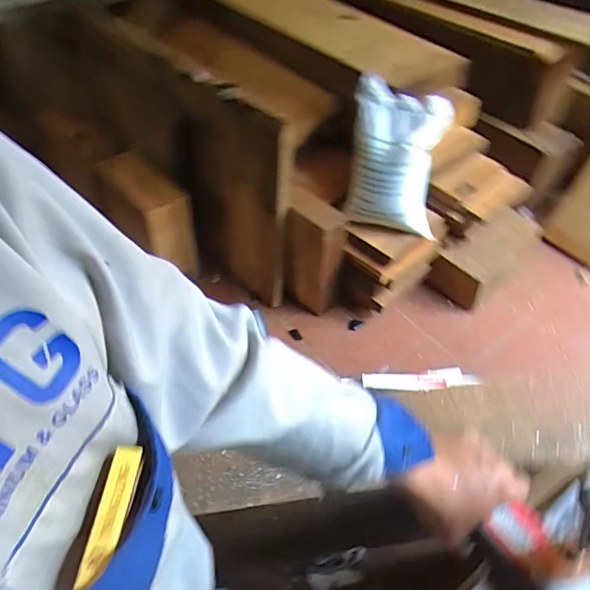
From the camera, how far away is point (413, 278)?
181.6 cm

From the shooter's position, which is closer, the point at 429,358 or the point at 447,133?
the point at 447,133

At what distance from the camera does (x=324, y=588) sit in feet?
4.176

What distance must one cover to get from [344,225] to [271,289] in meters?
0.443

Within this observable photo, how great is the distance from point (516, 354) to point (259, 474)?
126.3cm

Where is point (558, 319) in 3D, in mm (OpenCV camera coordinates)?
(1117, 106, 1957)

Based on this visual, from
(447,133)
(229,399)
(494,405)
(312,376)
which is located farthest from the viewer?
(447,133)

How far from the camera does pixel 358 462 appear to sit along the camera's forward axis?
430mm

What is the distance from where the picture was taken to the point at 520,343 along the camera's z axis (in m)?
1.793

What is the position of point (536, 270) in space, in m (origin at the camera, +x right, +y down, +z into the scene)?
(1.016, -0.102, 1.953)

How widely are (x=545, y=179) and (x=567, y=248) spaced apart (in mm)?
433

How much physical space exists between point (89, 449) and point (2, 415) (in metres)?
0.048

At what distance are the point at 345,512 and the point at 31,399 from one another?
3.591 ft

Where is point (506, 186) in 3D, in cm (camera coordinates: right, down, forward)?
(82.9, -42.4, 183.1)

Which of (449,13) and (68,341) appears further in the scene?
(449,13)

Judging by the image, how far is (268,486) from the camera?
0.909 metres

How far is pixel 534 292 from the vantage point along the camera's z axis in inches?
76.02

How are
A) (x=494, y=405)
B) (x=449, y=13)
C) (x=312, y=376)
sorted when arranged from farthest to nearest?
1. (x=449, y=13)
2. (x=494, y=405)
3. (x=312, y=376)

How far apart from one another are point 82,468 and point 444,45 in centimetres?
197.5

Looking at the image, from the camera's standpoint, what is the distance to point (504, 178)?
5.913 ft

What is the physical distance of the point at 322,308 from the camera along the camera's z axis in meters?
1.906

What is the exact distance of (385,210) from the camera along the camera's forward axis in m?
1.642

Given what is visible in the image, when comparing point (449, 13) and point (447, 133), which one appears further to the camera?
point (449, 13)
